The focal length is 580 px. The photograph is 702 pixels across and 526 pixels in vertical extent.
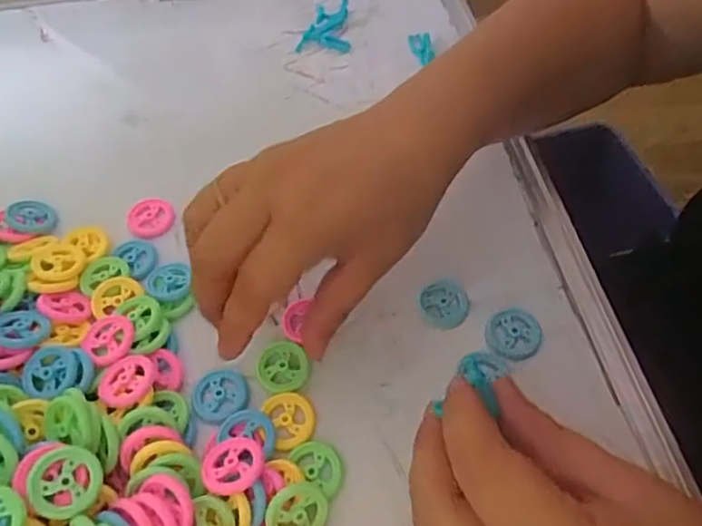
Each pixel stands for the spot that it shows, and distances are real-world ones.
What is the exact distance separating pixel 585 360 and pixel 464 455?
157 millimetres

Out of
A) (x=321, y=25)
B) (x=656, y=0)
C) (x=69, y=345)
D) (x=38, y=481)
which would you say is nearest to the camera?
(x=38, y=481)

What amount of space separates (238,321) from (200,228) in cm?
4.7

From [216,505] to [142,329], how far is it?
0.107 meters

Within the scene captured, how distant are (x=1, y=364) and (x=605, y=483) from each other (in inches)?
11.27

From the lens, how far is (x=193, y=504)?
0.879 feet

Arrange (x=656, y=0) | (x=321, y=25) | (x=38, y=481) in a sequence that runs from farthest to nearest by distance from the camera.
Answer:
(x=321, y=25)
(x=656, y=0)
(x=38, y=481)

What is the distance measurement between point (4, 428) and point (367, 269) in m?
0.182

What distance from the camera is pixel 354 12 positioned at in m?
0.502

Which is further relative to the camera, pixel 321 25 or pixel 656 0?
pixel 321 25

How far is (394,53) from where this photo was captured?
1.553 feet

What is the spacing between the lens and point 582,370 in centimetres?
32.0

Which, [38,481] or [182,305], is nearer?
[38,481]

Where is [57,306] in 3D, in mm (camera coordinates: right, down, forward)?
(-167, 25, 332)

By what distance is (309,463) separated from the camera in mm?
293

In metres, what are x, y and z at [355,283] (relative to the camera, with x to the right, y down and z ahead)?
(0.002, 0.010, 0.276)

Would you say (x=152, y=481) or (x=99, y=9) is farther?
(x=99, y=9)

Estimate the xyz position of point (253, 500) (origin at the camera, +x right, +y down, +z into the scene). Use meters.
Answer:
(-0.046, 0.111, 0.273)

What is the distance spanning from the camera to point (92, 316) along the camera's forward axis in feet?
1.105

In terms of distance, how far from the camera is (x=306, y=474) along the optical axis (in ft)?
0.944

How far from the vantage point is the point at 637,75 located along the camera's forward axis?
39.6 cm

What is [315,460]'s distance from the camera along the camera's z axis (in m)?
0.293

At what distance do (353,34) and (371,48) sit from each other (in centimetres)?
2.3
